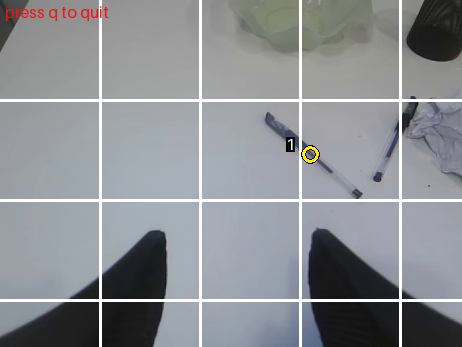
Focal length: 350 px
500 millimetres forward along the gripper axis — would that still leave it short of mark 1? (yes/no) No.
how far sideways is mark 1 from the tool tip Right: 89 millimetres.
